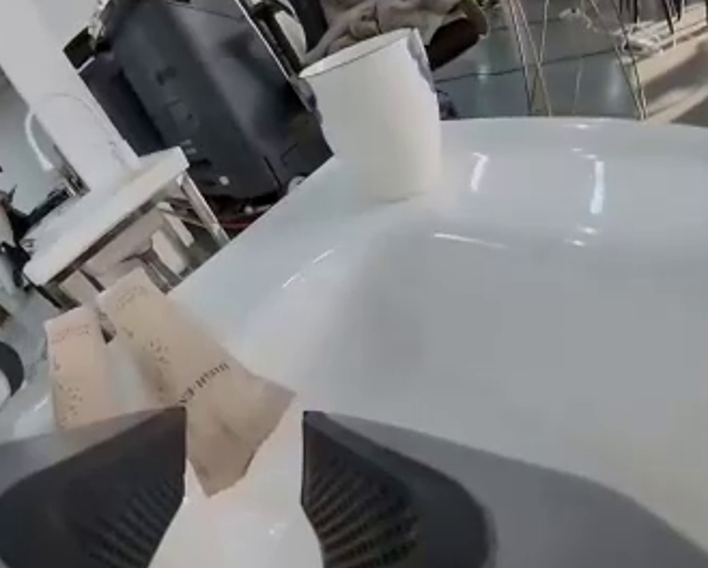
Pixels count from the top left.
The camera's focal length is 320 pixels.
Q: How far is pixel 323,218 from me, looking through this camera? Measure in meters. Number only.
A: 0.229
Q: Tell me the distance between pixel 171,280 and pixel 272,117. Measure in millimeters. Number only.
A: 699
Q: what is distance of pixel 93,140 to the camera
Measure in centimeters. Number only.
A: 94.7
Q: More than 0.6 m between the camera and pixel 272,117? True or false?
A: True.
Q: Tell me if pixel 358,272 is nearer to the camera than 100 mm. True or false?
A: False.
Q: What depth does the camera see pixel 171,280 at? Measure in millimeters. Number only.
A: 957
